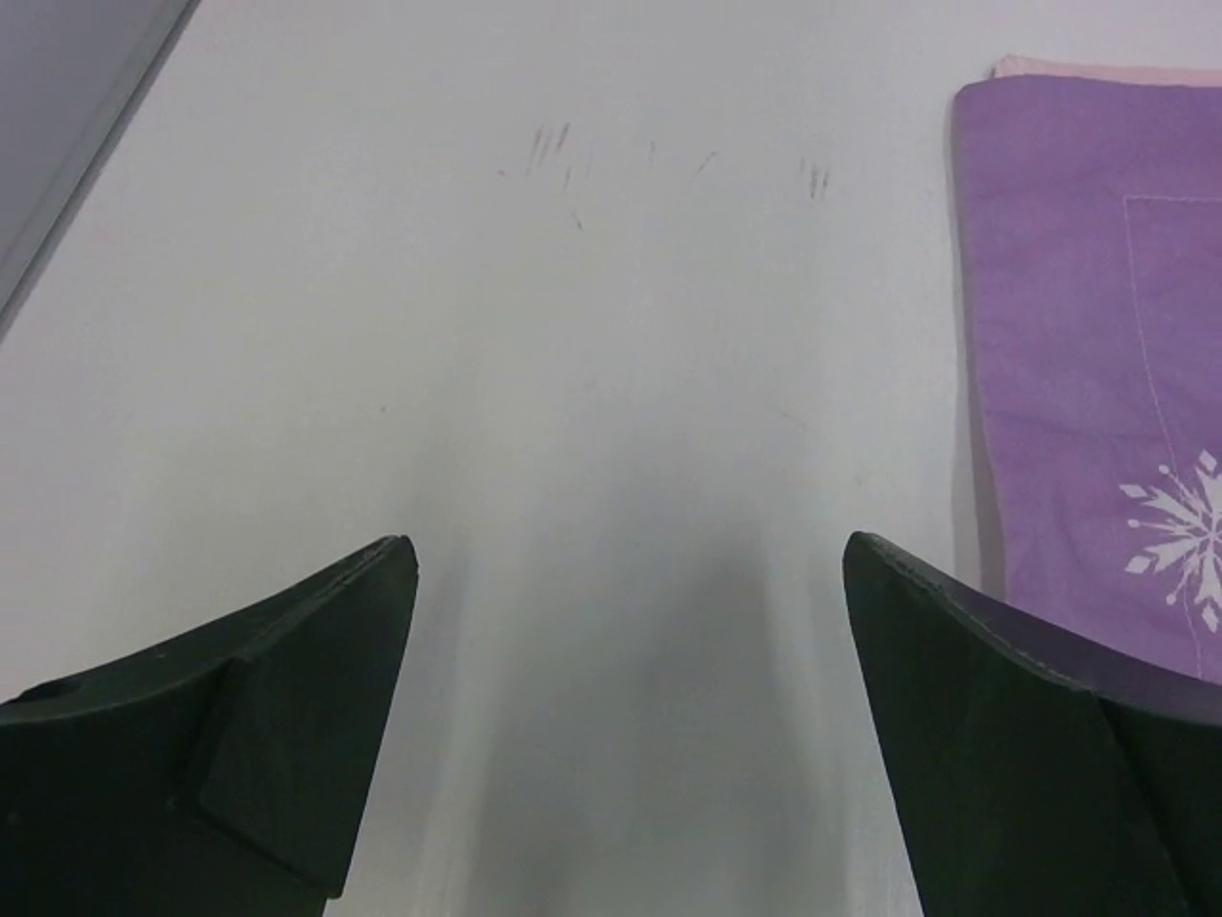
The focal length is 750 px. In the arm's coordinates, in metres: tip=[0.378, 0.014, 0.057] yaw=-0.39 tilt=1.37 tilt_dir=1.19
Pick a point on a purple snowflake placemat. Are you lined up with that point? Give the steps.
Purple snowflake placemat: pixel (1089, 180)
Where the gripper would land if it went straight down: (635, 613)
Error right in the picture ≈ 0.144 m
Error up in the picture ≈ 0.133 m
Picture right, in the arm's axes = (cos(yaw), sin(yaw)) = (cos(-0.39), sin(-0.39)) = (0.925, -0.380)
Picture up, in the arm's axes = (-sin(yaw), cos(yaw)) = (0.380, 0.925)
Move = error right × picture right + error up × picture up = 0.144 × (0.925, -0.380) + 0.133 × (0.380, 0.925) = (0.184, 0.068) m
Target = tip + move = (0.378, 0.014) + (0.184, 0.068) = (0.562, 0.082) m
Distance to move = √(0.184² + 0.068²) = 0.196 m
Lined up (within 0.02 m)? 0.196 ≥ 0.02, so no
